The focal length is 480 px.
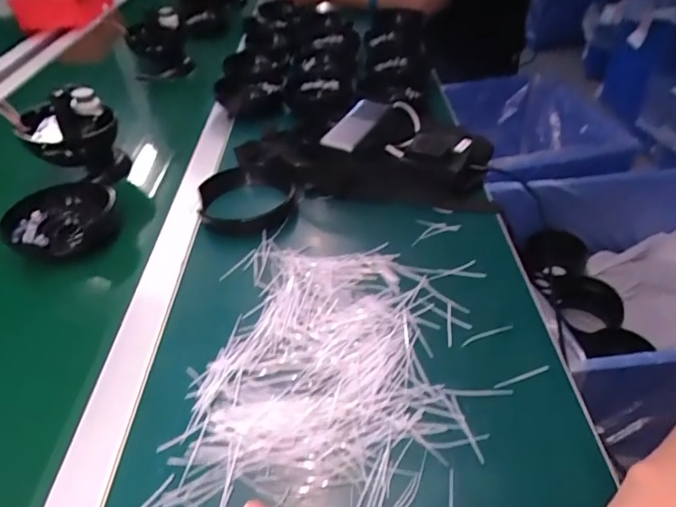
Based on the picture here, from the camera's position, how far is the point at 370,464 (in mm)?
341

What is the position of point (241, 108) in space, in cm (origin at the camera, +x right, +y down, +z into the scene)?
(-15.3, -23.0, 77.3)

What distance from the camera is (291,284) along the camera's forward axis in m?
0.487

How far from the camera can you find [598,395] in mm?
596

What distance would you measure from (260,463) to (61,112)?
524 mm

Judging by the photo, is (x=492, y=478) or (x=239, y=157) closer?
(x=492, y=478)

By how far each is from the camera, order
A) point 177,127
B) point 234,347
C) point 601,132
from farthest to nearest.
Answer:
1. point 177,127
2. point 601,132
3. point 234,347

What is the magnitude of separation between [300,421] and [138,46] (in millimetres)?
880

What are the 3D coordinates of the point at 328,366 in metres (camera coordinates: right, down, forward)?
(-0.008, 0.094, 0.406)

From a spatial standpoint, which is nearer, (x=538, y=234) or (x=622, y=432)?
(x=622, y=432)

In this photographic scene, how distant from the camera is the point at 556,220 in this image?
0.924 metres

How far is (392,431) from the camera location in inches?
14.11

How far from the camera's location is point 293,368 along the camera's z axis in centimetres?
41.0

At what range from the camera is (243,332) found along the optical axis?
44.1cm

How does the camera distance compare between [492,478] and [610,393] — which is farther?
[610,393]

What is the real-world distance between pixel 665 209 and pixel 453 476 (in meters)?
0.844

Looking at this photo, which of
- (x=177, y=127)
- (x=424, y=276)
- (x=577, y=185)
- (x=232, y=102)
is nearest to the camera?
(x=424, y=276)

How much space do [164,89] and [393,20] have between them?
1.879ft

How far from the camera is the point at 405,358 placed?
15.98 inches

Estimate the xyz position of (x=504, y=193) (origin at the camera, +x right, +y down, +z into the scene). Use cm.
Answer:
(30.9, -11.2, 88.8)

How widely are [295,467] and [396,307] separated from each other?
0.170 m

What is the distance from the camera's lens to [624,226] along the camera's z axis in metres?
0.934

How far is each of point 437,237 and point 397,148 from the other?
0.157 meters
